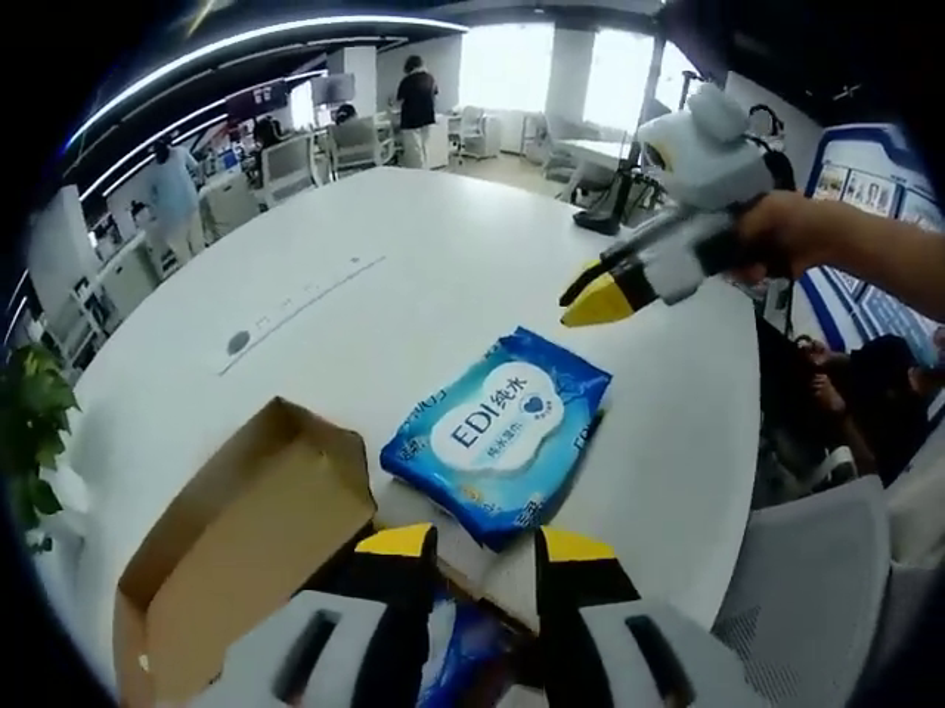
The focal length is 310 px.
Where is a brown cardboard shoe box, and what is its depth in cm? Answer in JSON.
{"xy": [281, 497], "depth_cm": 17.2}
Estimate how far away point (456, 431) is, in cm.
22.2
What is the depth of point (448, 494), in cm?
18.6
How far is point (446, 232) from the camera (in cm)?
48.0
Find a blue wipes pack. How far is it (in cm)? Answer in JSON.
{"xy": [490, 446], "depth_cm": 21.2}
